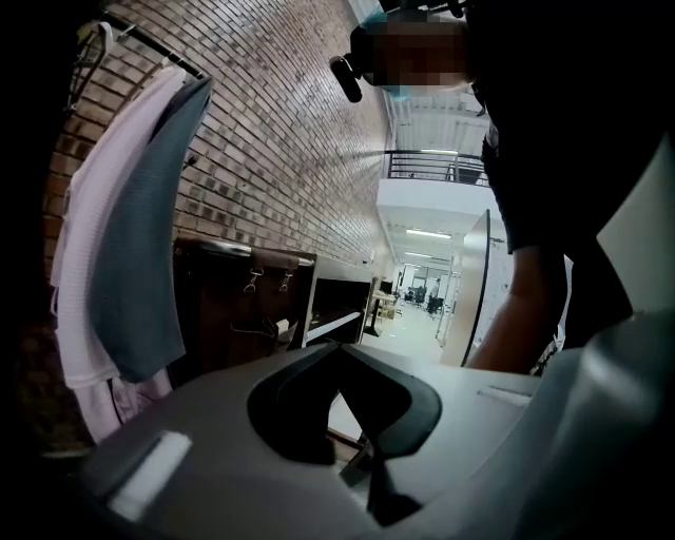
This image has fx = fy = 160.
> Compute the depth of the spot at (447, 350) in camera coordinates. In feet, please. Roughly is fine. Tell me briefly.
Estimated at 6 ft.
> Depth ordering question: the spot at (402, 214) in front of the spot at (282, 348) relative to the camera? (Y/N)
N
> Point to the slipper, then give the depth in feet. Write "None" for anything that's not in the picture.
None
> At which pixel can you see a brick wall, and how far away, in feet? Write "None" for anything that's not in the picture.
(286, 159), 3 ft
